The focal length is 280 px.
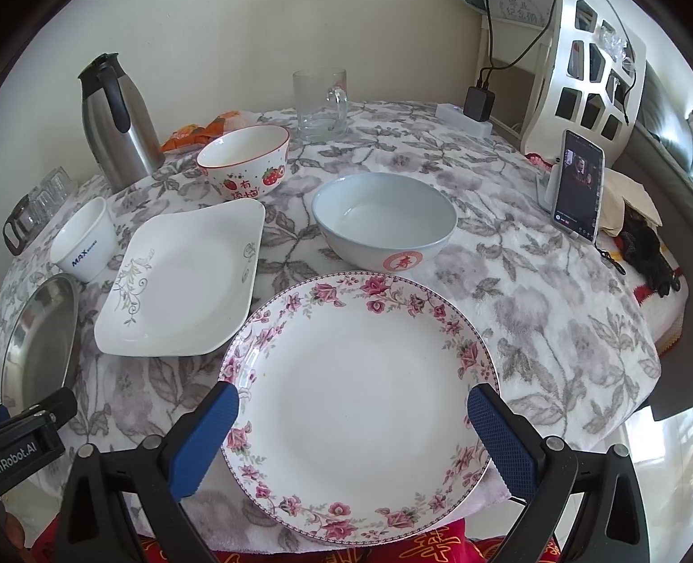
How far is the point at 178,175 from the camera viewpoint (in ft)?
1.150

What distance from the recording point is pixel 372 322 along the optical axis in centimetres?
20.0

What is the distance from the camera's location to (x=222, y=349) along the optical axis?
19.0cm

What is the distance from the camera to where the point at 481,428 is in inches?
3.33

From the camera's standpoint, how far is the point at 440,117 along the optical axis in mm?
468

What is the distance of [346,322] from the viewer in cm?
20.0

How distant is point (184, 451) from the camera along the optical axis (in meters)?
0.058

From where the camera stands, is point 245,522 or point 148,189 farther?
point 148,189

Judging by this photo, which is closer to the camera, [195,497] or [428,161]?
[195,497]

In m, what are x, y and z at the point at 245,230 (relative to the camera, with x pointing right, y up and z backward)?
(-0.095, 0.049, -0.245)

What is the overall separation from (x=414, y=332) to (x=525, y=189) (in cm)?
30.2

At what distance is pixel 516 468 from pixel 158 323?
26.3 cm

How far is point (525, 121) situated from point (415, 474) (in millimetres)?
626

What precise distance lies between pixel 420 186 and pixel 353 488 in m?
0.242

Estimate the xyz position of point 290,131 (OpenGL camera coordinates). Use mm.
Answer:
(-96, 260, -419)

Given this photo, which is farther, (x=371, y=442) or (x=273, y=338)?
(x=273, y=338)

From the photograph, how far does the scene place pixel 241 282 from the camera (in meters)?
0.213

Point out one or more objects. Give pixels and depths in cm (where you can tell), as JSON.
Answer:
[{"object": "glass mug", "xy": [321, 104]}, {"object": "pale blue bowl", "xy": [384, 220], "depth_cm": 24.0}, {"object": "rose-rimmed round plate", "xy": [358, 390], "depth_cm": 17.2}, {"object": "power strip", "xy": [464, 120], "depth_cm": 42.8}, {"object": "stand", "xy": [554, 182], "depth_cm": 27.3}]
